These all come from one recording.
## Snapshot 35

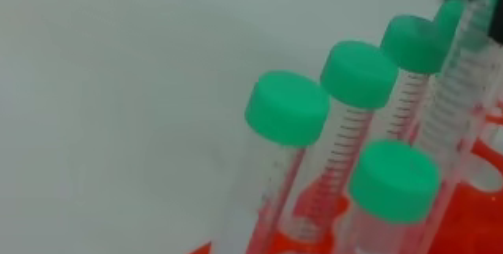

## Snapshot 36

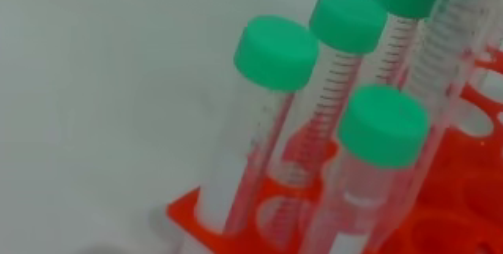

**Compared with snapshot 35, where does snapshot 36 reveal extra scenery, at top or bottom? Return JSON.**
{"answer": "bottom"}

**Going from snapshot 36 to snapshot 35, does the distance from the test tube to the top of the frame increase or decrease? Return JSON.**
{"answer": "increase"}

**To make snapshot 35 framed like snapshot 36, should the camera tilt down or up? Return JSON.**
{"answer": "down"}

